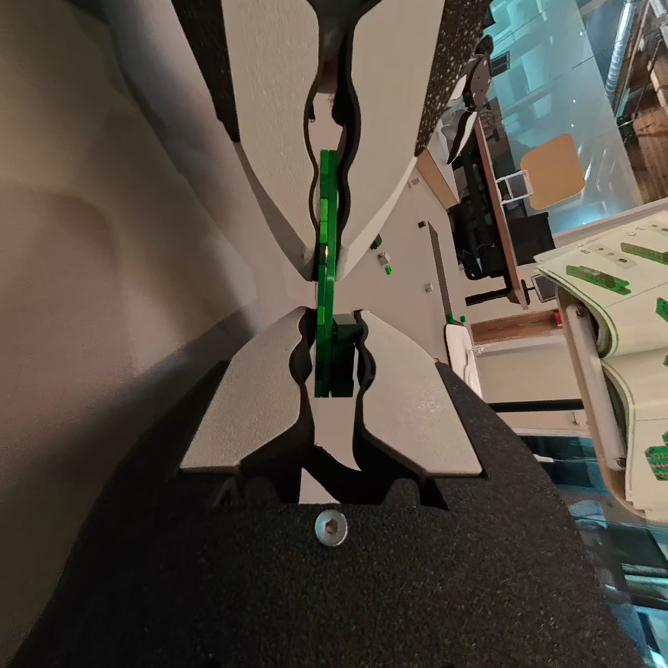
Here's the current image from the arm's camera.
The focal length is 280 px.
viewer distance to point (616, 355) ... 14.0 inches.
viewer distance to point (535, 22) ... 138.9 inches.
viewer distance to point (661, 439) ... 12.7 inches.
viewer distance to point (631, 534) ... 112.0 inches.
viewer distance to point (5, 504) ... 2.9 inches.
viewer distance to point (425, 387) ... 3.3 inches.
